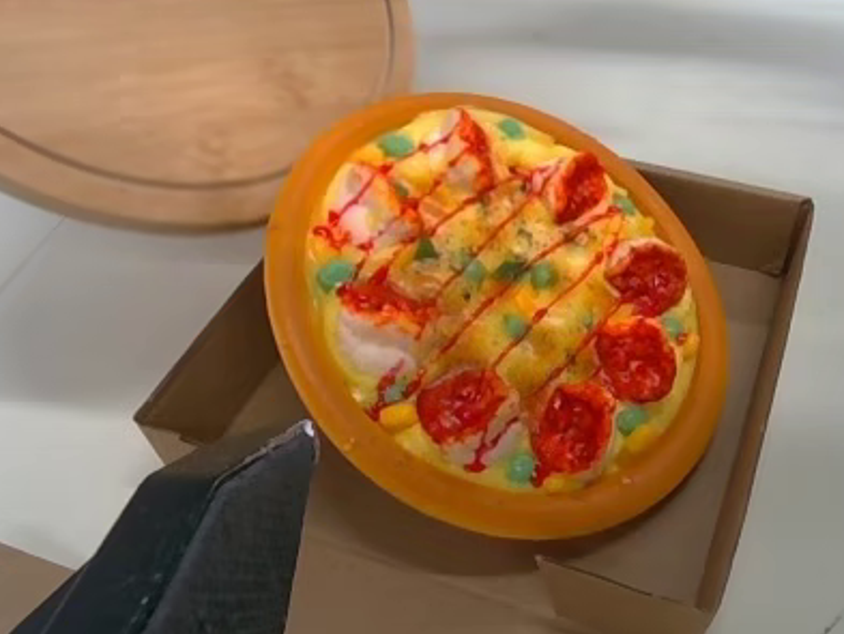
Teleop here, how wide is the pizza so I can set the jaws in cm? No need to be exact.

About 16 centimeters.

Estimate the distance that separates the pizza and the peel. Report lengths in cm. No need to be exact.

About 16 centimeters.

